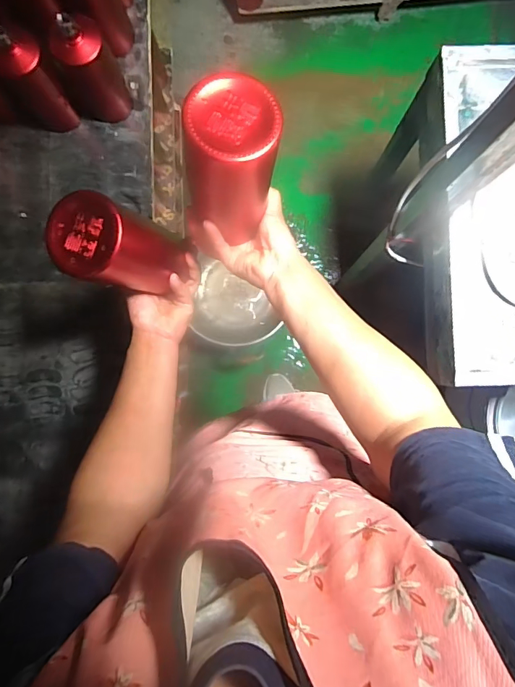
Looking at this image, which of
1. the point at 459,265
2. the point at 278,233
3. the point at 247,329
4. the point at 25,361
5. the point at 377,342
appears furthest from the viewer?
the point at 247,329

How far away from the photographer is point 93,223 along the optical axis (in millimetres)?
413

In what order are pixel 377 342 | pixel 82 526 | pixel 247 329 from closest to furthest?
pixel 82 526
pixel 377 342
pixel 247 329

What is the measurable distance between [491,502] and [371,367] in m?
0.170

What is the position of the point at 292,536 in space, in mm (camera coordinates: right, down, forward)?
(24, 130, 294)

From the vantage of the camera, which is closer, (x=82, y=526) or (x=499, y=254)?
(x=82, y=526)

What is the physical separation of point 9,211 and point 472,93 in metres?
0.870

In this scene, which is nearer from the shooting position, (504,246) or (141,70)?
(504,246)

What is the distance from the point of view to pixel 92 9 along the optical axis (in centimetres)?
74.1

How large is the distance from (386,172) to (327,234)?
13.07 inches

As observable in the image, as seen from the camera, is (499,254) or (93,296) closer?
(499,254)

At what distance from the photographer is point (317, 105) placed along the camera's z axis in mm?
1562

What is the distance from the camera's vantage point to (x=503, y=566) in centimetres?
21.7

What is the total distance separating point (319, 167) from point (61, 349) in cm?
95.5

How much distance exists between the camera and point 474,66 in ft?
2.286

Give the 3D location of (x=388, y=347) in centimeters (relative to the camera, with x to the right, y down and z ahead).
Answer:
(12.7, 0.4, 42.6)

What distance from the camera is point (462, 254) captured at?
0.693 metres

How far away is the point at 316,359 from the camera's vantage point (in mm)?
441

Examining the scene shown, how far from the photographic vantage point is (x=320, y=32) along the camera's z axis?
4.705 feet

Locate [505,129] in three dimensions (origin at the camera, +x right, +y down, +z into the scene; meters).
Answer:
(0.247, -0.213, 0.436)

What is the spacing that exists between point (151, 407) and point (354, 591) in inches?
12.46

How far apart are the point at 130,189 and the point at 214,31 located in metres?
0.906

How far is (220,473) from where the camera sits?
0.472 meters
